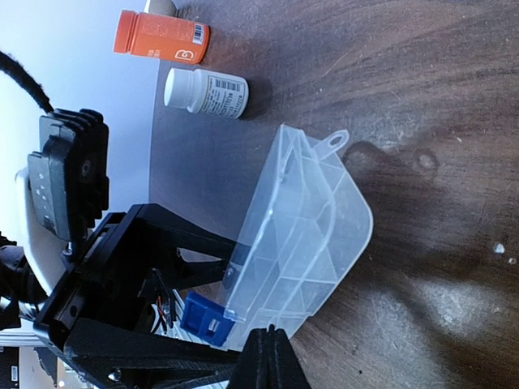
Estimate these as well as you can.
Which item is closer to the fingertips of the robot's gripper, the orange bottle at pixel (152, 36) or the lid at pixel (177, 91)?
lid
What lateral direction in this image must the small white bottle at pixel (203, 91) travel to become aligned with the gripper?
right
